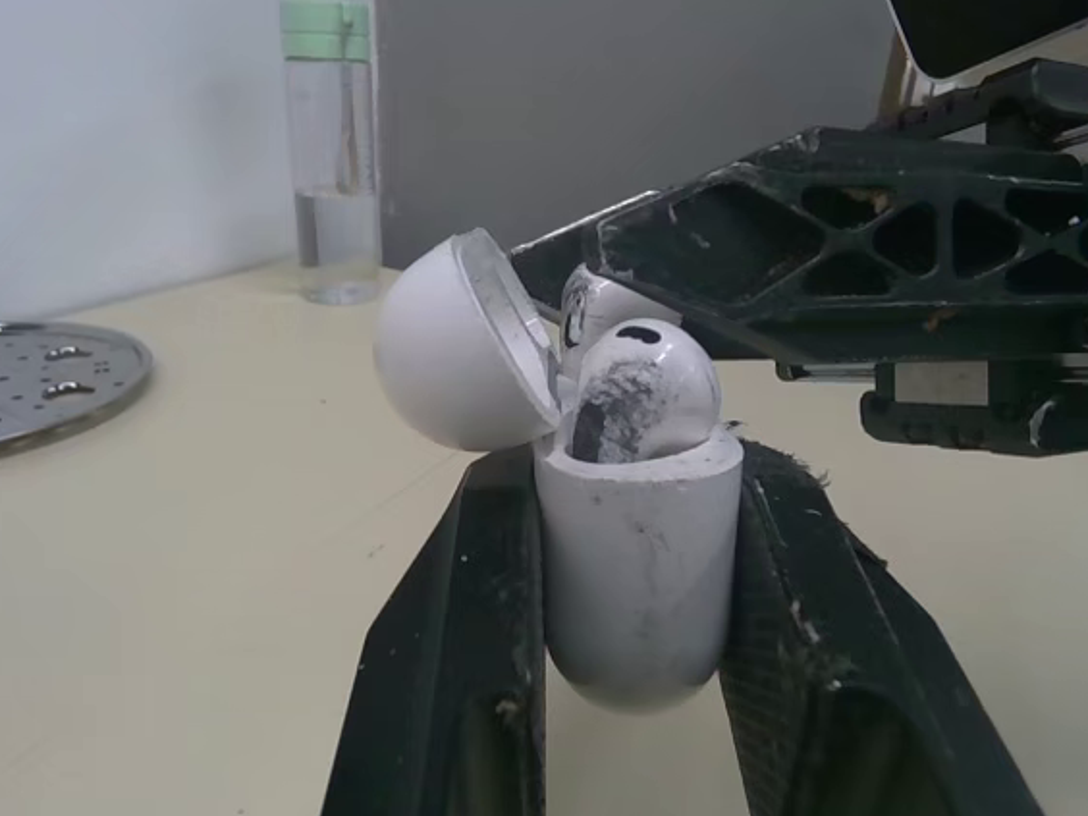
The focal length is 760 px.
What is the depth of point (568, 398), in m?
0.07
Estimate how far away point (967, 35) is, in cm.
11.9
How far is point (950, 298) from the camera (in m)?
0.09
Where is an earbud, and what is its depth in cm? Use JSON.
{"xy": [649, 388], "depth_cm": 7.2}
